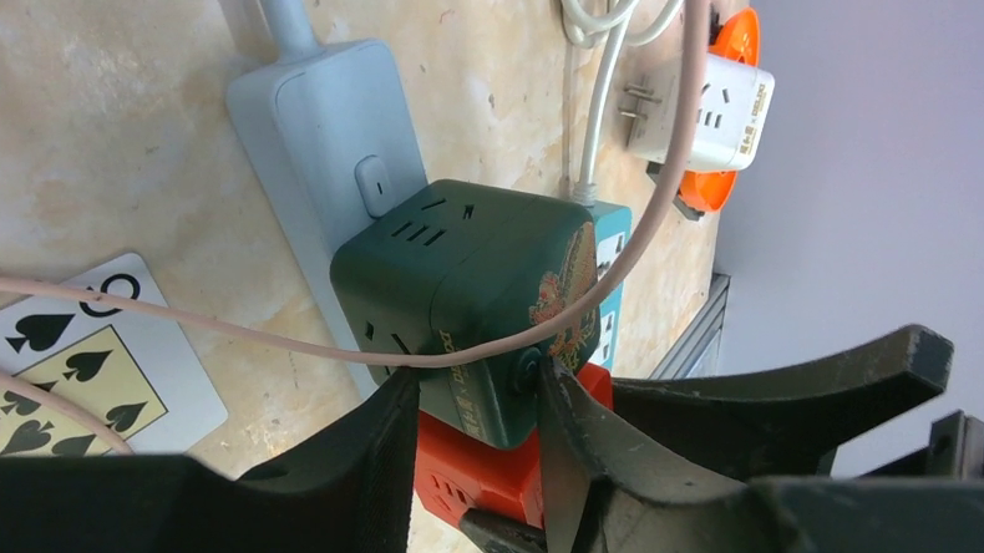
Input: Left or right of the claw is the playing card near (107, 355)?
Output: Left.
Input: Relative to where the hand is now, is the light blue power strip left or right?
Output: Right.
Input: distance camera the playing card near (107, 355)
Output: About 0.140 meters.
